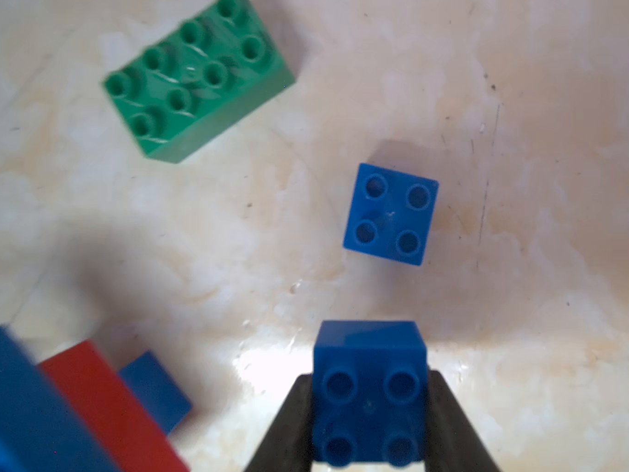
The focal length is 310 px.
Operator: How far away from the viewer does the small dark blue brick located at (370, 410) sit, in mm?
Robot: 83 mm, roughly.
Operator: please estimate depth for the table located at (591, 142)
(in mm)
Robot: Estimated at 118 mm.
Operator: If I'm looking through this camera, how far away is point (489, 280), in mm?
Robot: Looks like 130 mm.
